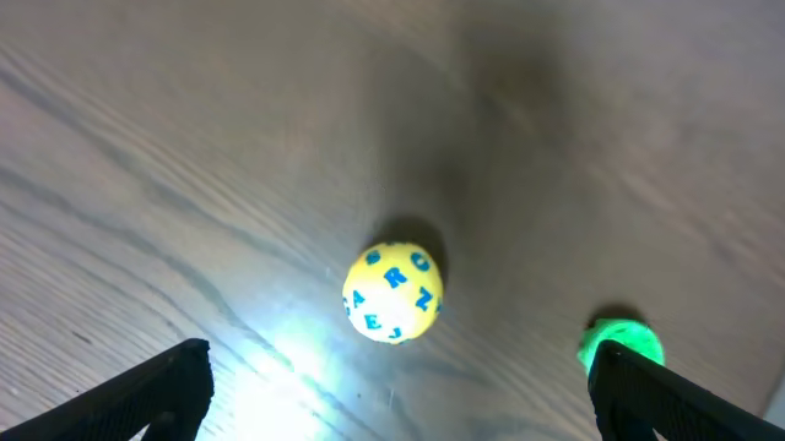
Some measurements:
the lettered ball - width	6.3 cm
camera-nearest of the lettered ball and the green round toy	the lettered ball
